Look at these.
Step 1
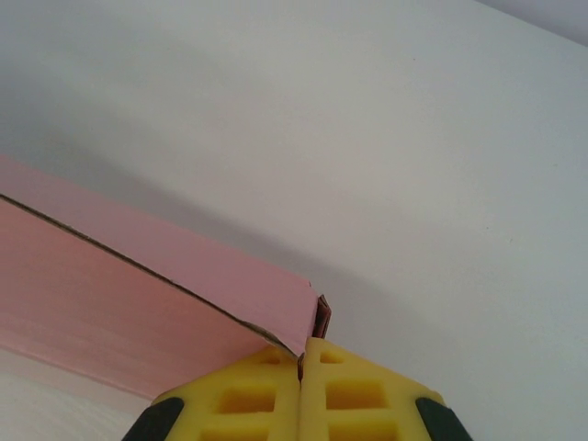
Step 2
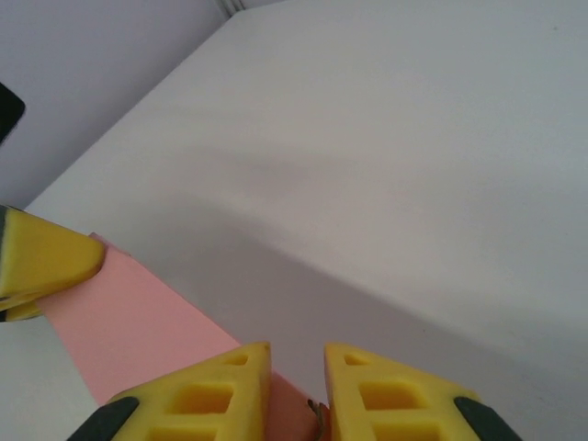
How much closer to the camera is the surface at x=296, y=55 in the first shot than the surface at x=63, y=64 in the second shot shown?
25.8cm
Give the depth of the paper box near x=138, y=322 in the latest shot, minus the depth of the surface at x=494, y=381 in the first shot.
-6.5cm
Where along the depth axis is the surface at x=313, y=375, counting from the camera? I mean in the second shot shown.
19.2cm
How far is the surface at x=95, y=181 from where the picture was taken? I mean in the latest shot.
50.7cm
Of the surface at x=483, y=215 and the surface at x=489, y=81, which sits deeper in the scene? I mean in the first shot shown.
the surface at x=489, y=81
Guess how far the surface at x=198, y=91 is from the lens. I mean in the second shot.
54.7cm
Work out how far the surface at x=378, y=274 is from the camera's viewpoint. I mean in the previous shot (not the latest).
22.1cm
